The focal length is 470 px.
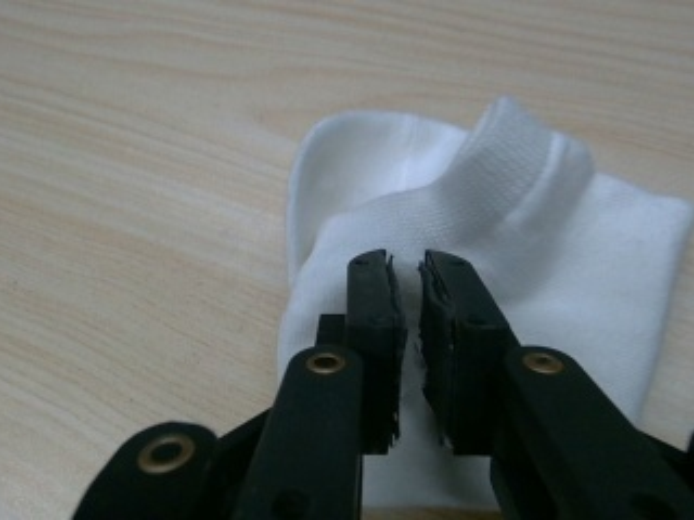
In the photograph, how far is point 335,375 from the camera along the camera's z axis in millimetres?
64

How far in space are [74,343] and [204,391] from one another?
4.2cm

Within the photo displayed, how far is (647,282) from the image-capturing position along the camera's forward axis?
0.315 ft

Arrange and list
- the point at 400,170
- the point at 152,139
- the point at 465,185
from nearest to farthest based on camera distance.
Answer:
the point at 465,185
the point at 400,170
the point at 152,139

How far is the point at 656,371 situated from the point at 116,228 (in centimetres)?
15.4

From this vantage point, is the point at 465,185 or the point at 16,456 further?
the point at 16,456

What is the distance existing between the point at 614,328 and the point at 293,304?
0.218 ft

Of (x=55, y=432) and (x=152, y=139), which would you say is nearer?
(x=55, y=432)

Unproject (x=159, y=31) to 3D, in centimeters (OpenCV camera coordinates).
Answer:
(-7.5, -9.2, 19.0)

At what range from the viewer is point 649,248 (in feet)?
0.321

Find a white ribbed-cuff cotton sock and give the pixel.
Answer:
[512, 228]

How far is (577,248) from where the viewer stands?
9.9 cm

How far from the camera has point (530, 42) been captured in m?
0.162

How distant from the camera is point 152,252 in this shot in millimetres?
144

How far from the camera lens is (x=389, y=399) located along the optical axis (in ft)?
0.242

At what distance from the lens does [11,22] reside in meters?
0.204

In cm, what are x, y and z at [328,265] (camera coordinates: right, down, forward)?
(-0.4, 0.1, 10.2)

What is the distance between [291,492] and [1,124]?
19.3cm
